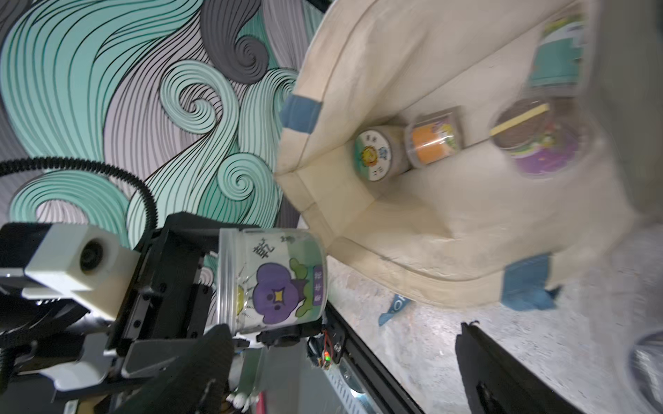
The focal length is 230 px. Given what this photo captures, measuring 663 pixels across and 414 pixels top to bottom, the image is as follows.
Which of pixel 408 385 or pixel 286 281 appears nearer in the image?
pixel 286 281

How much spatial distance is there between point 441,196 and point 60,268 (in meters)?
0.385

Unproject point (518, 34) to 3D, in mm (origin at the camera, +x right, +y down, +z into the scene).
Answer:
(234, -201, 284)

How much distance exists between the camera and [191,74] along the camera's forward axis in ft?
1.949

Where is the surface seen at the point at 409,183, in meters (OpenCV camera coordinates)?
(0.137, -0.037, 0.404)

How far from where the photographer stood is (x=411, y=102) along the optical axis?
373mm

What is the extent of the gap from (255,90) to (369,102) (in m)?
0.489

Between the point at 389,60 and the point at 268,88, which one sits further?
the point at 268,88

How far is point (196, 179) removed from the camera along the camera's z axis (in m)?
0.656

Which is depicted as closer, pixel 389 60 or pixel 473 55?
pixel 389 60

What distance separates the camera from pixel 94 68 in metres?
0.509

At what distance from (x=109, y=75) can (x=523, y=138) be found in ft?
2.493

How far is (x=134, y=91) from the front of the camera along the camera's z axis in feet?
1.803

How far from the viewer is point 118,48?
20.46 inches

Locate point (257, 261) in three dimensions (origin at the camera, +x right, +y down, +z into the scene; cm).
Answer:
(-5.5, 3.8, 17.7)

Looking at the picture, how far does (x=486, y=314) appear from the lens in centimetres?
28.6

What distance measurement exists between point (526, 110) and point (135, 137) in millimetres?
744

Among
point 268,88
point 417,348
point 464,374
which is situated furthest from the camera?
point 268,88

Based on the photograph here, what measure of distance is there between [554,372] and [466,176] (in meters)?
0.220

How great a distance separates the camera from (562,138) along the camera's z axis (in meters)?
0.210

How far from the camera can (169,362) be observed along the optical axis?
0.177 m

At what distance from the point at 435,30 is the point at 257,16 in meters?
0.579

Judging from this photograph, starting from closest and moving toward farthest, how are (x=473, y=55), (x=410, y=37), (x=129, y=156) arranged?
(x=410, y=37) < (x=473, y=55) < (x=129, y=156)
